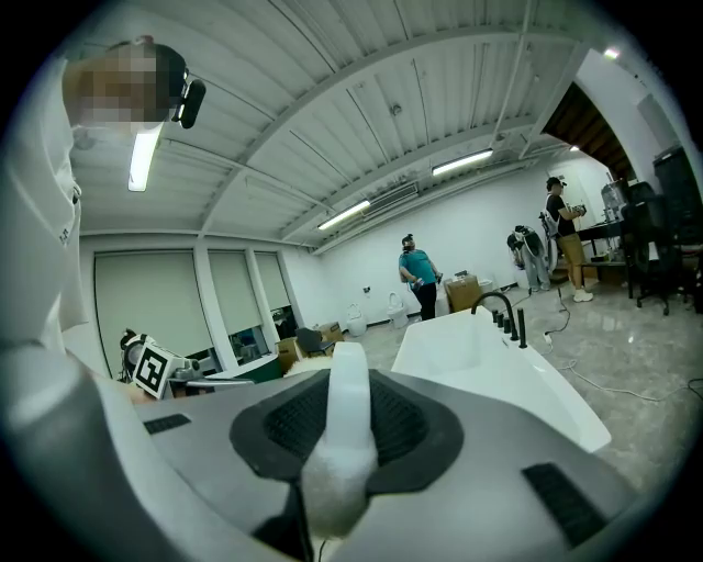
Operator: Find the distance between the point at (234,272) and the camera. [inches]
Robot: 96.6 in.
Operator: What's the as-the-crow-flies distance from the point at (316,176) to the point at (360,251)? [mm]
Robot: 2279 mm.
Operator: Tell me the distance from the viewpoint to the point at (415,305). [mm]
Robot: 3714 mm.
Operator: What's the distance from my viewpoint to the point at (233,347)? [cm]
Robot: 222.0 cm.
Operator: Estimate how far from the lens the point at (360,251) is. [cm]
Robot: 414.5 cm.
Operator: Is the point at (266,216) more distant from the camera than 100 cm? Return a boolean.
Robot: True
